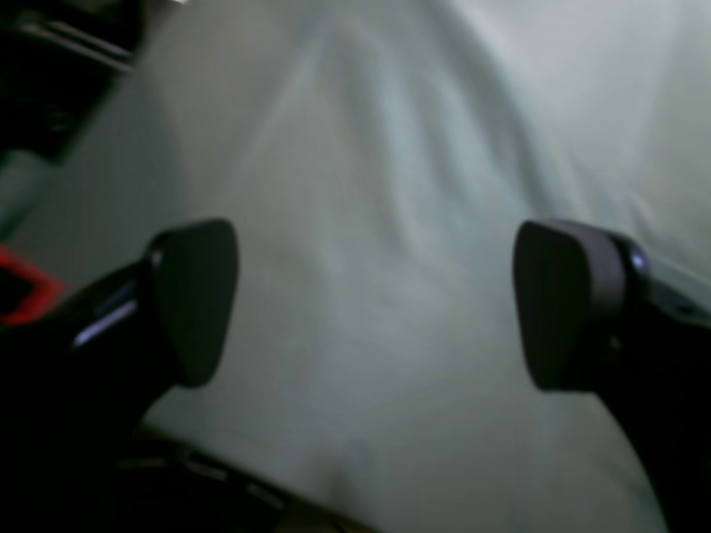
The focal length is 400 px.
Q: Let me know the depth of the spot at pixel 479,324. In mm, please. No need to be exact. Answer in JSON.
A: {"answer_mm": 235}
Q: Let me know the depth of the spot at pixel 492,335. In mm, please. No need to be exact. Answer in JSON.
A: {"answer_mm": 233}
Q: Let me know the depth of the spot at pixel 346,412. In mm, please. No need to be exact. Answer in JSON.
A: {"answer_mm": 226}
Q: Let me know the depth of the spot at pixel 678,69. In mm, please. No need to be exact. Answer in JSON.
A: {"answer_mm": 270}
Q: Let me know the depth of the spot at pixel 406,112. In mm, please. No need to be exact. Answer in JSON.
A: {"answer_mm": 271}
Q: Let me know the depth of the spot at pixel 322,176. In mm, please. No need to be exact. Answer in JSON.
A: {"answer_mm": 262}
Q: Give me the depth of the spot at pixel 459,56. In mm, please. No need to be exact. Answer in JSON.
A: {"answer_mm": 280}
